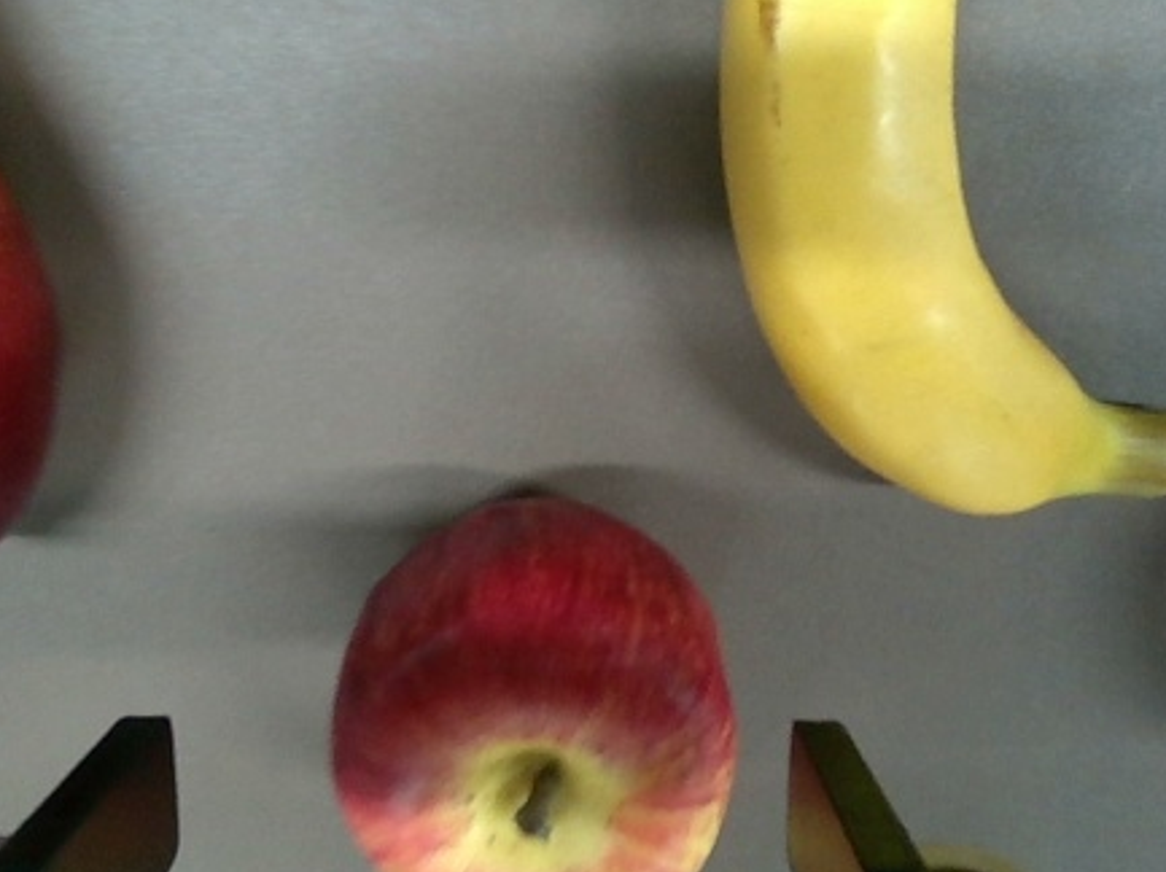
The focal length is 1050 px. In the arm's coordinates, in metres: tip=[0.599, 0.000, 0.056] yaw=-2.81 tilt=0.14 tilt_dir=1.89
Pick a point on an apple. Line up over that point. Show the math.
Apple: at (534, 714)
Where the gripper would land: (481, 777)
Offset right in the image ≈ 0.008 m
Offset up in the image ≈ 0.012 m
Image right, in the arm's axes = (cos(yaw), sin(yaw)) = (cos(-2.81), sin(-2.81)) = (-0.946, -0.326)
Image up, in the arm's axes = (-sin(yaw), cos(yaw)) = (0.326, -0.946)
Move = offset right × image right + offset up × image up = 0.008 × (-0.946, -0.326) + 0.012 × (0.326, -0.946) = (-0.004, -0.014) m
Goal = tip + move = (0.599, 0.000) + (-0.004, -0.014) = (0.595, -0.014) m
Distance to move = √((-0.004)² + (-0.014)²) = 0.015 m
Lined up before moving (within 0.02 m)? 0.015 < 0.02, so yes
